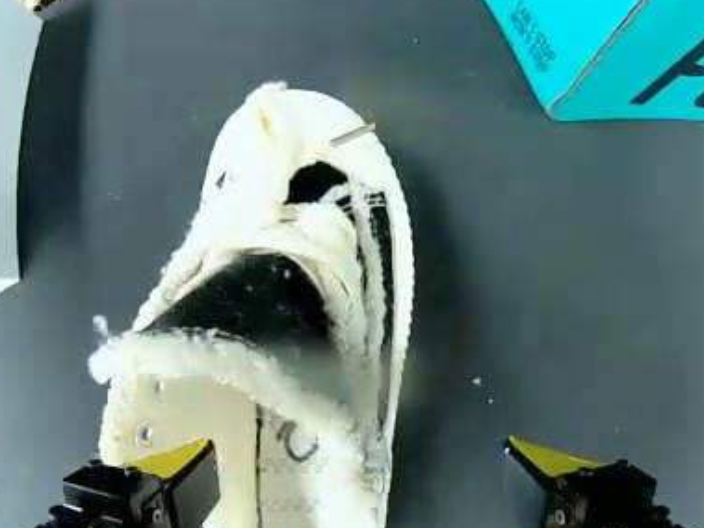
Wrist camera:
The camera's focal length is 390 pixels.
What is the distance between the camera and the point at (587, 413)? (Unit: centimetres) roughly 18.3 cm
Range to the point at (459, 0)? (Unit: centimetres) roughly 22.4 cm
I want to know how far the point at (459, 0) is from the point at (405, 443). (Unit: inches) roughly 11.3 in
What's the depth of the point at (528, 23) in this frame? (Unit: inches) roughly 7.2 in
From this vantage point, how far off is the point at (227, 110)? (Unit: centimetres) roughly 22.2 cm
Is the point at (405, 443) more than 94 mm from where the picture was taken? yes
